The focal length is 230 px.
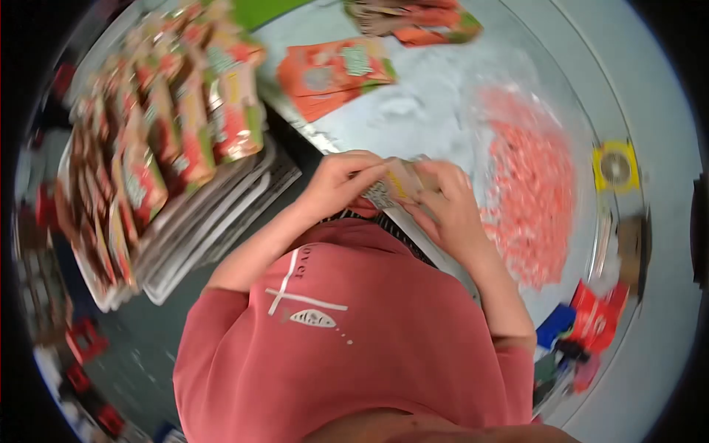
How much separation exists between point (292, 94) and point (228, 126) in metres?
0.23

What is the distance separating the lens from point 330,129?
444mm

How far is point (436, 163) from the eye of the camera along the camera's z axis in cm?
27.0

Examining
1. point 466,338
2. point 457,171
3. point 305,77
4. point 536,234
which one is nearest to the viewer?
point 466,338

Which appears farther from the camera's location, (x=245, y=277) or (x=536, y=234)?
(x=536, y=234)

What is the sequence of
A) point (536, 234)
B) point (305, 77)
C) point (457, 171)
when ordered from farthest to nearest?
point (536, 234) → point (305, 77) → point (457, 171)

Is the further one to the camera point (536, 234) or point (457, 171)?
point (536, 234)

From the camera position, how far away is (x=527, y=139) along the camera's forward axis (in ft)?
1.44

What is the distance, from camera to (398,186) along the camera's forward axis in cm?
30.0

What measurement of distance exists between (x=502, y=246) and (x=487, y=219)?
0.08 metres

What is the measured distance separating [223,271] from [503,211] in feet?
2.05

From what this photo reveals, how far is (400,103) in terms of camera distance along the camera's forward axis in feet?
1.50

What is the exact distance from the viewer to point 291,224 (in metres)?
0.29

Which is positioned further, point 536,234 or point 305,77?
point 536,234

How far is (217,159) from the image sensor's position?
259 mm

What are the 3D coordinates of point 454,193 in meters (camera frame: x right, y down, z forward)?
(0.115, -0.047, 0.260)

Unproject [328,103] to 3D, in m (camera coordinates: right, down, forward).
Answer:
(-0.069, -0.274, 0.430)

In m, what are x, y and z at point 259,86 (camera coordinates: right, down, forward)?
(-0.230, -0.329, 0.401)

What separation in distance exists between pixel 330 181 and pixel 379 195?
3.64 inches

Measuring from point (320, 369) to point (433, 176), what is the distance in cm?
24.4

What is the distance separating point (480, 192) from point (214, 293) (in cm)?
59.1

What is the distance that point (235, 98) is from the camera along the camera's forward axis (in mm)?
243

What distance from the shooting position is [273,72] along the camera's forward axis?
39.4 cm
